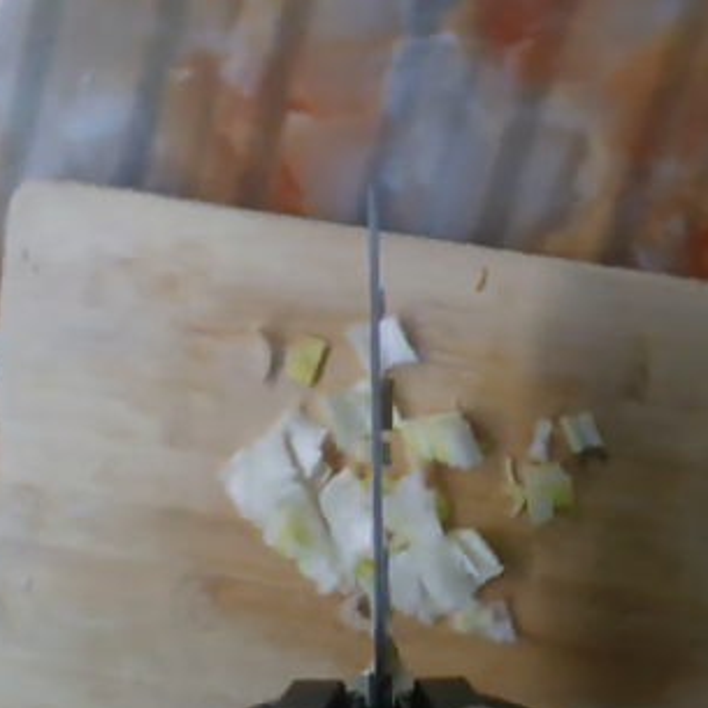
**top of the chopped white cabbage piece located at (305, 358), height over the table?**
Approximately 18 millimeters.

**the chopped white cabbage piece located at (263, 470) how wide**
Approximately 25 millimeters.

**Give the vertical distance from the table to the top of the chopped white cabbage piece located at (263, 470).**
Approximately 20 millimeters.

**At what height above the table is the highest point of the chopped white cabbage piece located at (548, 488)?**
Approximately 26 millimeters.

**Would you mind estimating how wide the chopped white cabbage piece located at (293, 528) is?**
Approximately 19 millimeters.

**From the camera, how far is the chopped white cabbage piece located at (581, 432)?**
Approximately 322 millimeters.

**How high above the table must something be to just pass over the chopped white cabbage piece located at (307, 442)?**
Approximately 20 millimeters.

